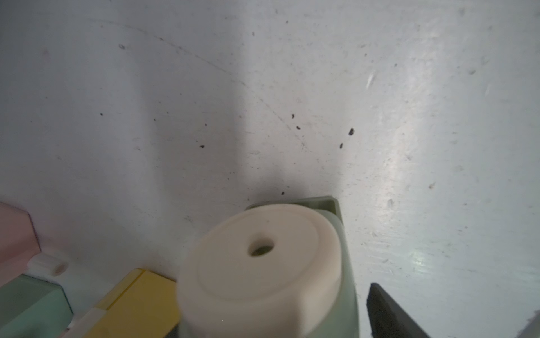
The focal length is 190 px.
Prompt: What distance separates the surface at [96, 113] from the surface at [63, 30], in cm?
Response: Approx. 4.0 centimeters.

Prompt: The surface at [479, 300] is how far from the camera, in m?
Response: Approx. 0.131 meters.

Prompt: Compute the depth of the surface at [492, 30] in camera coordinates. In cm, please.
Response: Approx. 7.6 centimeters.

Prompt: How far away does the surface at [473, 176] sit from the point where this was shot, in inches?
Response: Approx. 3.9 inches.

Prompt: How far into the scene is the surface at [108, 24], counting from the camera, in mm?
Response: Approx. 98 millimeters.

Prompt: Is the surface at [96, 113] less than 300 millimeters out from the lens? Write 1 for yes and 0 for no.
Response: 1

